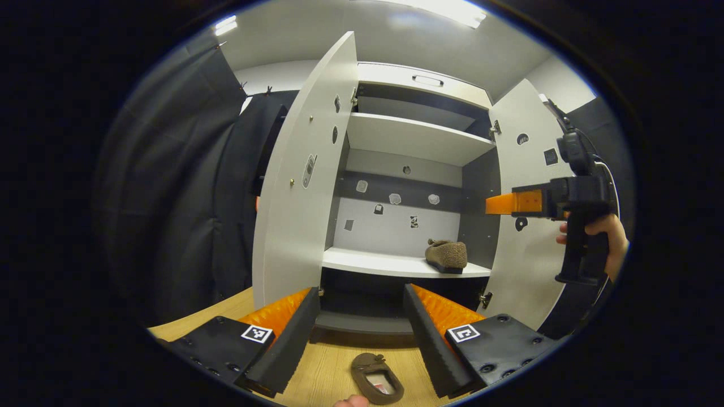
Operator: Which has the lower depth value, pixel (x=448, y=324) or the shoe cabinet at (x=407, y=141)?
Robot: pixel (x=448, y=324)
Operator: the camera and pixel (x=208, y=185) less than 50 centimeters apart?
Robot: No
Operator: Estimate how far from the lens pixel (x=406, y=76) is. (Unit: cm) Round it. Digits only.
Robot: 47
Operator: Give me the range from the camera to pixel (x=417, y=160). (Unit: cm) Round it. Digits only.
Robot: 74
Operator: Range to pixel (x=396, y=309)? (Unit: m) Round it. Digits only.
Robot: 0.50
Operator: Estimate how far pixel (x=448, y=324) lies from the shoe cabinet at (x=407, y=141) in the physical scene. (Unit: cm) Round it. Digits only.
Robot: 64
